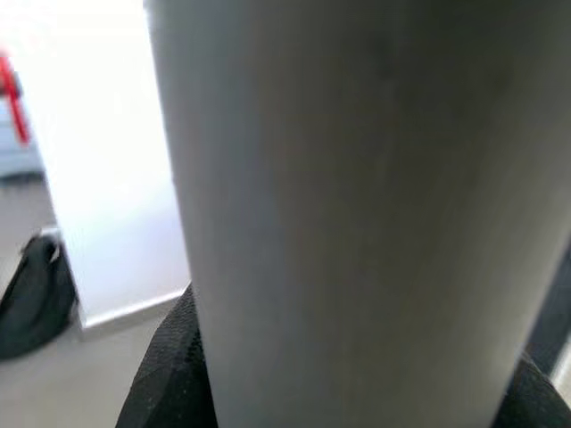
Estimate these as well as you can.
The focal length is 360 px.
Please report the distance between the lens and the surface at (199,29). (Unit: inches) Return JSON. Answer: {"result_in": 1.3}
How much farther off is the surface at (516,399) than the surface at (534,165)? (Unit: inches) Return JSON. Answer: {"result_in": 1.1}
Identify whichever of the surface at (167,337) and the surface at (492,14) lies farther from the camera. Return JSON. Answer: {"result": "surface at (167,337)"}
Find the distance between the surface at (534,165) and the surface at (492,14). (Unit: inches) Return JSON. Answer: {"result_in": 0.6}
If I'm looking through this camera, how far away is the surface at (279,331)? (Unit: inches) Return JSON. Answer: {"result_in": 1.9}
how far is it the surface at (516,399) to the surface at (167,337)
(Unit: inches) Return JSON. Answer: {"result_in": 2.4}
